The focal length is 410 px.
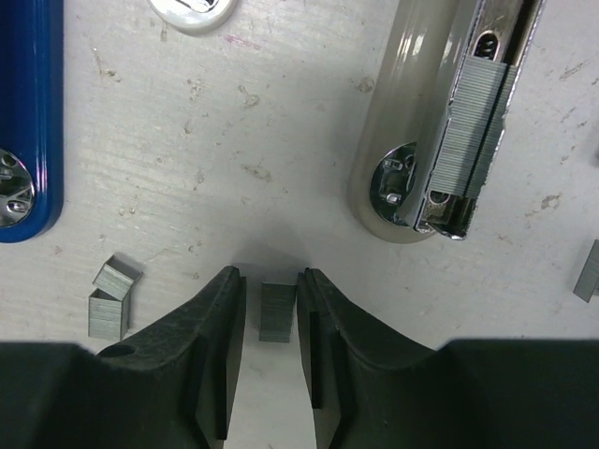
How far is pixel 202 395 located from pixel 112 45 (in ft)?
0.353

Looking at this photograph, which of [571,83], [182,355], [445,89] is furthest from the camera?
[571,83]

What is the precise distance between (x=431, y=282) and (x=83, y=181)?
13.0cm

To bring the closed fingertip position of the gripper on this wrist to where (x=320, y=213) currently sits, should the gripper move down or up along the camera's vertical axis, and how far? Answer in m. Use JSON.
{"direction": "up", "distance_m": 0.022}

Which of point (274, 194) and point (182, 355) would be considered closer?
point (182, 355)

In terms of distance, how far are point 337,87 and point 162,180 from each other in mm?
66

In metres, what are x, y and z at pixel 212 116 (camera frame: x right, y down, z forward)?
(-0.028, -0.035, 0.131)

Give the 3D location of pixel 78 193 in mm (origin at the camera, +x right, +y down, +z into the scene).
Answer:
(-77, -11, 137)

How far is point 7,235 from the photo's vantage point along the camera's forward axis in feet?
0.437

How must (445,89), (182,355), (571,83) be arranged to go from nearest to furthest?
(182,355), (445,89), (571,83)

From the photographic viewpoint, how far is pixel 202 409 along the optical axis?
0.242ft

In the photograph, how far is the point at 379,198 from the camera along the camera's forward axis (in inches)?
5.27

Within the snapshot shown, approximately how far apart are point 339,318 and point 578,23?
0.118m

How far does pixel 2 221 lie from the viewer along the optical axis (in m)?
0.131

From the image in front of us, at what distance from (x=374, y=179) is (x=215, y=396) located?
0.264 feet

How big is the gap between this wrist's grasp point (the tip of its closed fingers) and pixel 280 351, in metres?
0.035

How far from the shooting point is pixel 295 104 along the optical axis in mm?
131

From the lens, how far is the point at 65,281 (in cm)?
14.8

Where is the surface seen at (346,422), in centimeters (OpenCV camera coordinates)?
(0.7, 3.1, 6.3)

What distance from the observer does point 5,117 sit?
0.120 m

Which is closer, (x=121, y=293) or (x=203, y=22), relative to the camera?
(x=203, y=22)

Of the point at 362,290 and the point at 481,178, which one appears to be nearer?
the point at 481,178

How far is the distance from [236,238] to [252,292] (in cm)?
2.2

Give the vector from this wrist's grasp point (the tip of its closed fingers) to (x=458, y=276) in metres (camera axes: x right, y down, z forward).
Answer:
(0.070, 0.001, 0.005)

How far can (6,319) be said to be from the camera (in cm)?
15.2

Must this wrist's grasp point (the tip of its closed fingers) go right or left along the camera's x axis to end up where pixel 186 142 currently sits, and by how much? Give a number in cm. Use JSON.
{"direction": "left", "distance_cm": 2.7}

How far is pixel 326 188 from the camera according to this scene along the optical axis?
0.462 feet
